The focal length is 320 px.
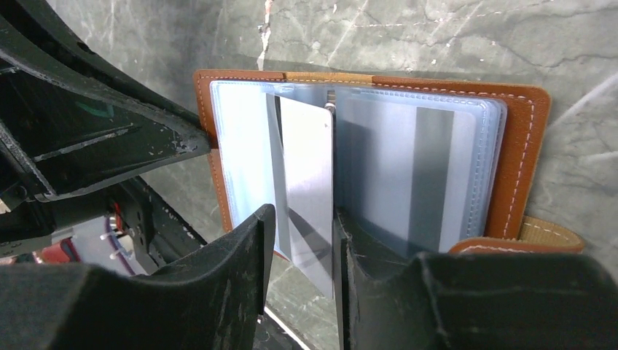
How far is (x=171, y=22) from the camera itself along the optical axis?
8.18 inches

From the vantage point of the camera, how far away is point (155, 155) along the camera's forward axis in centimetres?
17.1

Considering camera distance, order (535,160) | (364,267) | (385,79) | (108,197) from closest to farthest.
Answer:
(364,267) < (535,160) < (385,79) < (108,197)

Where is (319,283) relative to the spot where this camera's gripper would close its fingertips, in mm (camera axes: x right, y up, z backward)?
(8, -35, -5)

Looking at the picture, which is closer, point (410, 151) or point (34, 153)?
point (410, 151)

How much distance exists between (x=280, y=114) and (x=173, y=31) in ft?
0.416

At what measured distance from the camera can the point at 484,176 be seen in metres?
0.097

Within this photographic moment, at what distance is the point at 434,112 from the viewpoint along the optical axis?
0.101m

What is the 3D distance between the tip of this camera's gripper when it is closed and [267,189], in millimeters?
24

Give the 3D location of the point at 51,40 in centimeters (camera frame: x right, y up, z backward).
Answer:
(-13.0, 6.6, -15.5)

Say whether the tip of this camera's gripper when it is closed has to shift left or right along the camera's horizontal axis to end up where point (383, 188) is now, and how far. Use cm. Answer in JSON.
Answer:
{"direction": "right", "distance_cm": 3.2}

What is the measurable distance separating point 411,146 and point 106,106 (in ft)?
0.479

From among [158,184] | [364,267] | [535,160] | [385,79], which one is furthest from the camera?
[158,184]

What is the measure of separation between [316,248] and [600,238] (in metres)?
0.100

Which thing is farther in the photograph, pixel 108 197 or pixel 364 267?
pixel 108 197

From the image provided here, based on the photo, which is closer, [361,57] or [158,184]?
[361,57]

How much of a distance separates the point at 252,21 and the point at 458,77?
10.7 cm

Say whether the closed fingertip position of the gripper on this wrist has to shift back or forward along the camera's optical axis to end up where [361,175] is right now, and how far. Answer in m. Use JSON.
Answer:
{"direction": "back", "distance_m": 0.025}

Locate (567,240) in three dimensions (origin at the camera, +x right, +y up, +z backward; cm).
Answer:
(7.8, -2.1, -9.7)

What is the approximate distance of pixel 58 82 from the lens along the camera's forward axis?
0.457 ft

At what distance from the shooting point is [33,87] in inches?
5.72

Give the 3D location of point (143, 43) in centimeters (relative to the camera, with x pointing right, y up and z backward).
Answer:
(-13.2, 10.0, -24.0)

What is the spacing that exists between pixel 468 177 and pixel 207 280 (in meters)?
0.081

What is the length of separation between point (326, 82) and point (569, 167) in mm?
93

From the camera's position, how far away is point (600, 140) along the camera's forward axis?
0.087 metres

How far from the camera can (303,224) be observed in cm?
14.6

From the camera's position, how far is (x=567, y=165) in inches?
3.68
